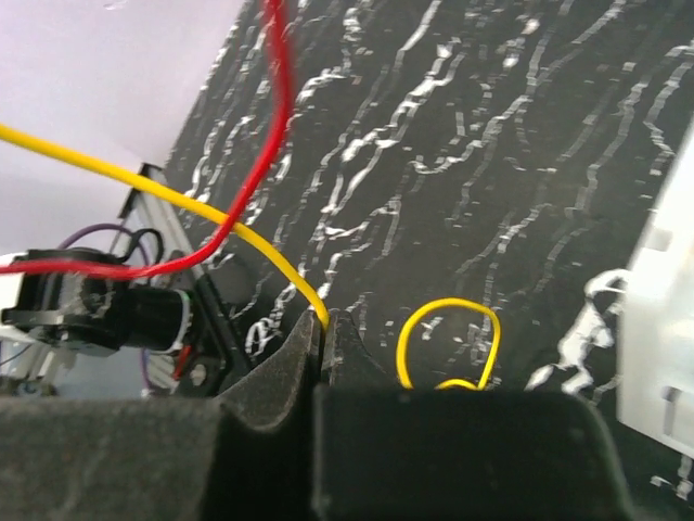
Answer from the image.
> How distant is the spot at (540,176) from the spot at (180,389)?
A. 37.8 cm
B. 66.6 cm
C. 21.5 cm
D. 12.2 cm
A. 37.8 cm
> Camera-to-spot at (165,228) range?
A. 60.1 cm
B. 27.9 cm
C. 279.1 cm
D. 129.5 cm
A. 60.1 cm
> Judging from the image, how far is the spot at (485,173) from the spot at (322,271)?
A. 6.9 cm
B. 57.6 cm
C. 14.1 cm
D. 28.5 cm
C. 14.1 cm
